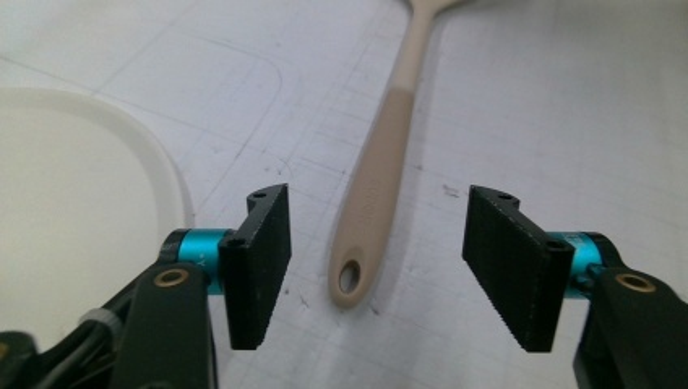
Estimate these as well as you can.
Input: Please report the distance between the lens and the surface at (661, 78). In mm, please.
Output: The distance from the camera to the surface at (661, 78) is 241 mm.
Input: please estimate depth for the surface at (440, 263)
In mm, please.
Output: From the lens, the surface at (440, 263) is about 162 mm away.
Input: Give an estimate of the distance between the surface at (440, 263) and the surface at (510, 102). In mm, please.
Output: Measured point to point, the surface at (440, 263) and the surface at (510, 102) are 124 mm apart.
